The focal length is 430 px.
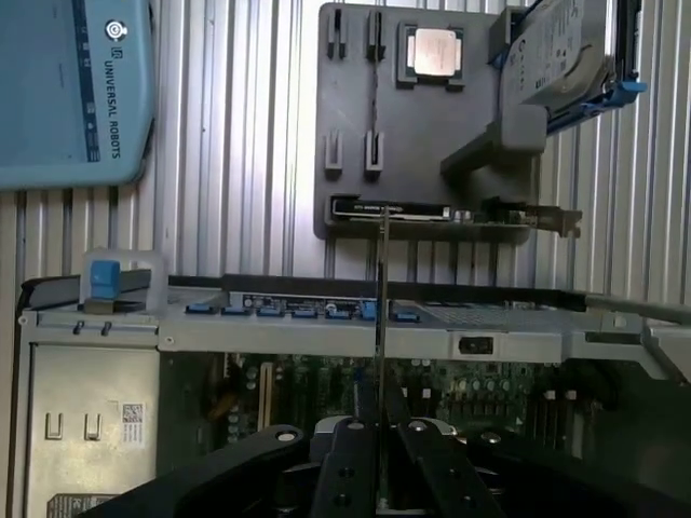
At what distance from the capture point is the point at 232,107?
391 millimetres

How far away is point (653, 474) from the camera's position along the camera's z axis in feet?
1.008

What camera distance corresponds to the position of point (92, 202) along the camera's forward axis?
38.2cm

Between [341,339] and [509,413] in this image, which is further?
[509,413]

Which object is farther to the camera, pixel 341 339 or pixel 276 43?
pixel 276 43

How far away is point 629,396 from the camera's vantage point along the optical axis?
0.336 metres

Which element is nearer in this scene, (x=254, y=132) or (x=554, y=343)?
(x=554, y=343)

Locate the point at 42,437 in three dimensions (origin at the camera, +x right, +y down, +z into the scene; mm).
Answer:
(-162, 93, 225)

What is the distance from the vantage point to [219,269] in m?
0.392

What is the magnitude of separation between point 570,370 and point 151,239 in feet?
1.347

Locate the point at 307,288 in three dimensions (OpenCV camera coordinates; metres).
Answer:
(-0.034, 0.022, 0.385)

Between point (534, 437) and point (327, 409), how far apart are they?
199 millimetres

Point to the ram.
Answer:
[381,313]

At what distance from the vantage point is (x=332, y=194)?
1.280ft

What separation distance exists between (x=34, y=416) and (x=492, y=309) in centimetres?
32.1

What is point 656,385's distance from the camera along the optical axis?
0.305m

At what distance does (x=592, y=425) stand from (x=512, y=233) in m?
0.189

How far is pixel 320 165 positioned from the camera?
391mm
